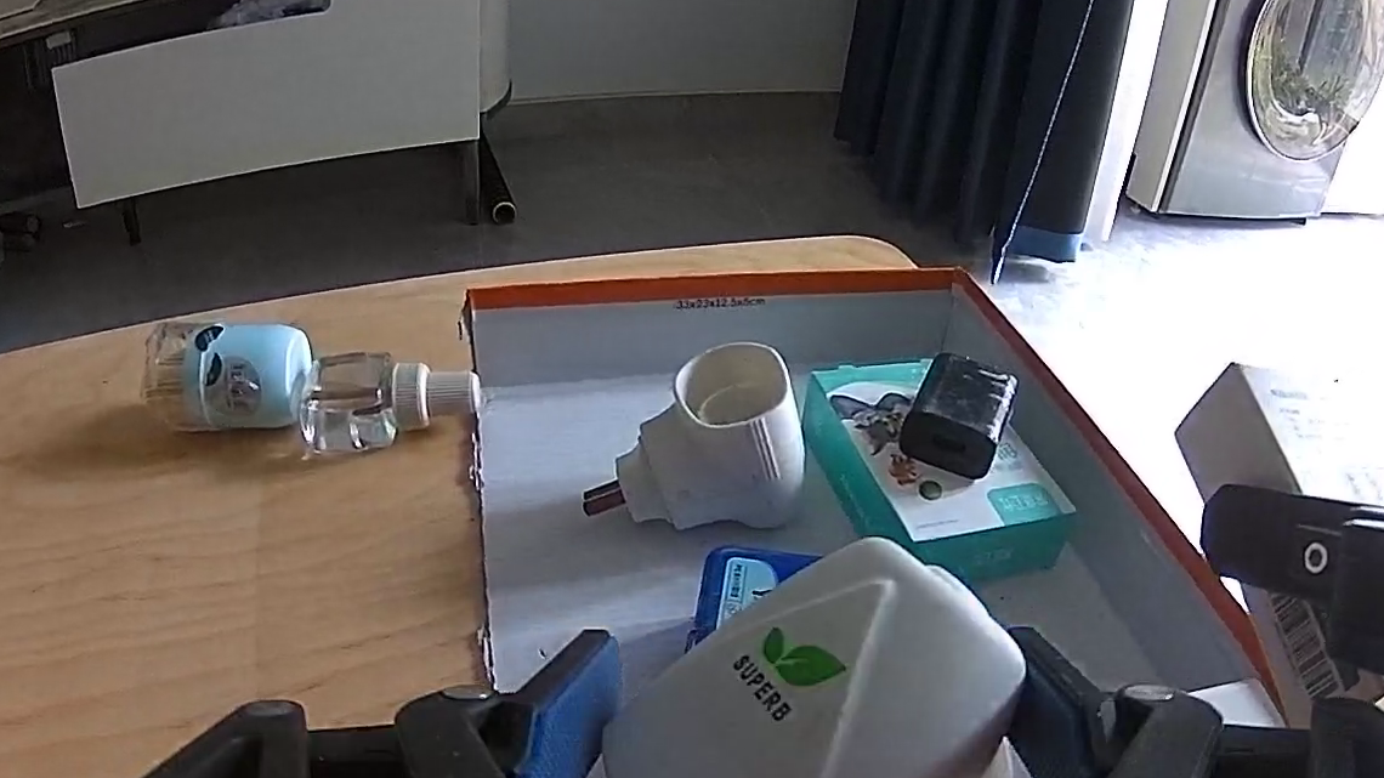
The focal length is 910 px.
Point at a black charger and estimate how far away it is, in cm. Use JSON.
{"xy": [957, 415], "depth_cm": 30.9}
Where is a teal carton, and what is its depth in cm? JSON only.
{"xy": [936, 488], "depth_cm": 30.9}
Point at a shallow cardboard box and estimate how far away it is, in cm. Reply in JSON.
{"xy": [1042, 447], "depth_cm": 35.1}
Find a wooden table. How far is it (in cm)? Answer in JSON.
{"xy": [147, 585], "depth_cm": 26.1}
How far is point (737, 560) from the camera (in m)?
0.270
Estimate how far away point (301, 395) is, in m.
0.321
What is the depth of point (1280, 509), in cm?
13.9
